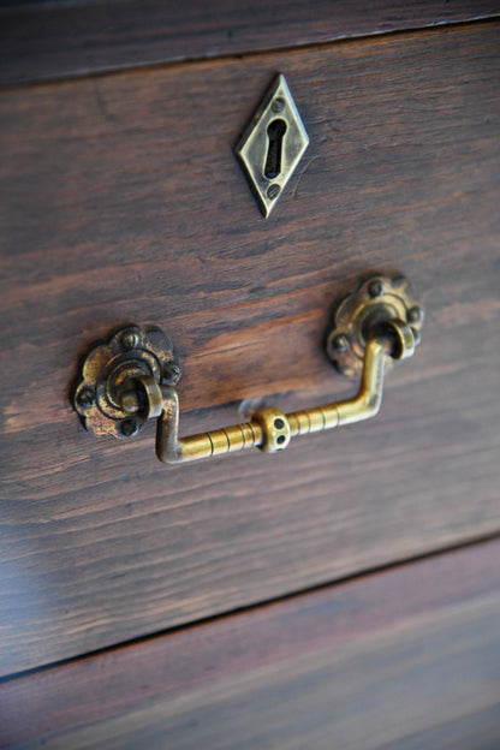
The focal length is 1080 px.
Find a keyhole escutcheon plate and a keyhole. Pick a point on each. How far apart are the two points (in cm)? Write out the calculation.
Keyhole escutcheon plate: pixel (272, 144), depth ≈ 35.7 cm
Keyhole: pixel (274, 148), depth ≈ 35.7 cm
Difference across the image ≈ 0.1 cm
Depth difference = 35.7 − 35.7 = 0.0 cm
Total distance = √(difference across the image² + depth difference²) = √(0.1² + 0.0²) = 0.1 cm
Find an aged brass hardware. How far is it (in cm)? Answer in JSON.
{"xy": [155, 374], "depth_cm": 36.7}
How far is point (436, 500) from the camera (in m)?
0.456
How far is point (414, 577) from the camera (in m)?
0.468
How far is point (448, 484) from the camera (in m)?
0.456
